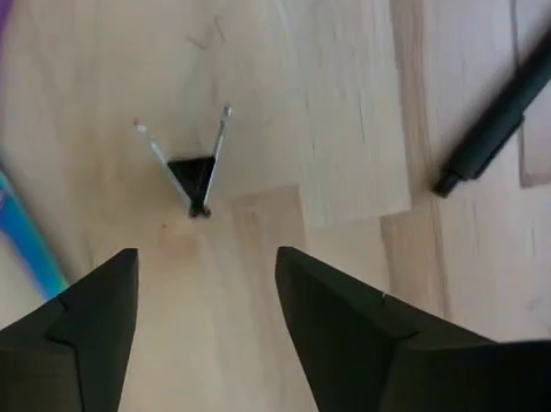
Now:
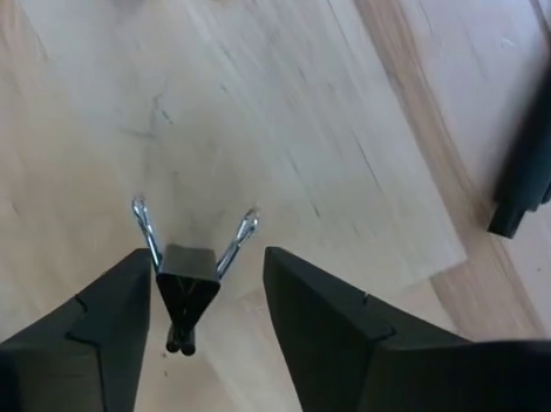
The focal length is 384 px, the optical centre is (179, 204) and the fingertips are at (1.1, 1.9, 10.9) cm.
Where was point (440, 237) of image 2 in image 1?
[396, 188]
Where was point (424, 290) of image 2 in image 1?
[373, 225]
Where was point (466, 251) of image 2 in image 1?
[411, 204]
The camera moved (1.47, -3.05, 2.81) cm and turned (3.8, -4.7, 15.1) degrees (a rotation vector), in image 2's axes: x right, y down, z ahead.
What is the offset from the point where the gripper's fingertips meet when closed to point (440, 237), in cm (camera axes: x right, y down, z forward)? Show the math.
Same point in image 1: (396, 188)
Lens distortion: small
Without the rotation = (396, 188) rotated by (-3.8, 4.7, -15.1) degrees = (429, 150)
Parallax in y = 150 - 237 = -87 px
Pixels from centre = 150 - 204 = -54 px
Depth = (focal length * move down - pixels from centre * move ahead) / parallax = (384 * (-3.05) - (-54) * 2.81) / (-87) = (-1171.2 - (-151.74)) / (-87) = -1019.46 / (-87) = 11.7 cm
Right of the camera = (x - centre x) * depth / focal length = (440 - 179) * 11.7 / 384 = 8.0 cm
Down from the camera = (y - centre y) * depth / focal length = (237 - 204) * 11.7 / 384 = 1.0 cm
From the fingertips = (right, down, depth) - fingertips = (8.0, 1.0, 11.7) - (1.1, 1.9, 10.9) = (6.9, -0.9, 0.8) cm
Would closing now pinch that exact spot? no
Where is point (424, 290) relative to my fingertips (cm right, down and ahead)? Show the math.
Same point in image 1: (373, 225)
Lens distortion: small
Without the rotation = (373, 225) rotated by (-3.8, 4.7, -15.1) degrees = (416, 194)
Parallax in y = 194 - 290 = -96 px
Pixels from centre = 194 - 204 = -10 px
Depth = (focal length * move down - pixels from centre * move ahead) / parallax = (384 * (-3.05) - (-10) * 2.81) / (-96) = (-1171.2 - (-28.1)) / (-96) = -1143.1 / (-96) = 11.9 cm
Right of the camera = (x - centre x) * depth / focal length = (424 - 179) * 11.9 / 384 = 7.6 cm
Down from the camera = (y - centre y) * depth / focal length = (290 - 204) * 11.9 / 384 = 2.7 cm
From the fingertips = (right, down, depth) - fingertips = (7.6, 2.7, 11.9) - (1.1, 1.9, 10.9) = (6.5, 0.8, 1.0) cm
Would closing now pinch that exact spot? no
